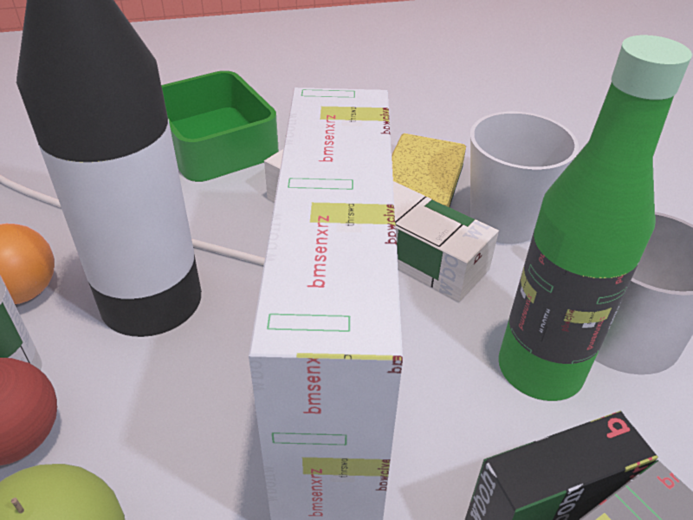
What's the depth of the box seen at (x=330, y=313) in this frame? Give it in m.
Answer:
~0.26 m
Tell me: the bottle seen at (x=592, y=229) or the cup seen at (x=510, y=185), which is nearer the camera?
Answer:
the bottle
What's nearer the camera in this picture, the tray seen at (x=216, y=113) or the spot at (x=331, y=435)?
Answer:
the spot at (x=331, y=435)
what is distance of the spot at (x=260, y=73) to the camera
Give it in m.
Answer:
~0.76 m
Depth check: which is nearer the camera, the spot at (x=358, y=335) or the spot at (x=13, y=8)?
Answer:
the spot at (x=358, y=335)
If you measured from the camera, how much farther would the spot at (x=241, y=215) be than the spot at (x=540, y=393)? Give it in m.
Answer:
~0.14 m
